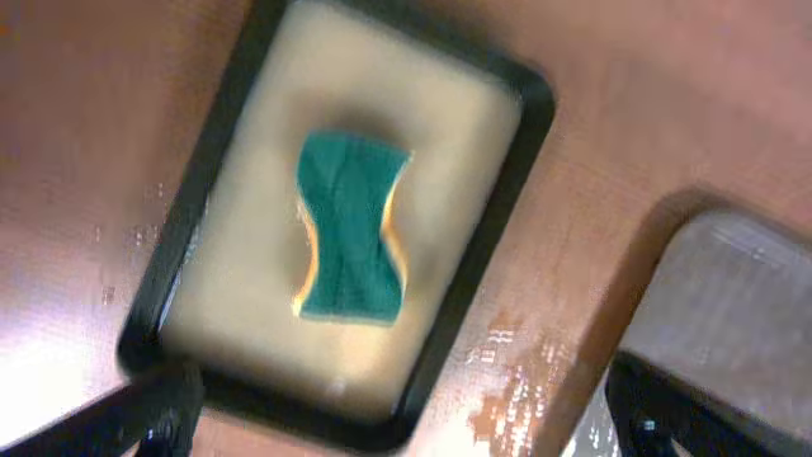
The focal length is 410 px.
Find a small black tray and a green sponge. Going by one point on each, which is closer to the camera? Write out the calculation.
Small black tray: pixel (244, 399), depth ≈ 28.1 cm
Green sponge: pixel (348, 172), depth ≈ 25.2 cm
Depths: 25.2 < 28.1
Closer to the camera: green sponge
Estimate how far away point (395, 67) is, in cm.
27.8
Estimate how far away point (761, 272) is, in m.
0.33
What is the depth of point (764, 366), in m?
0.34
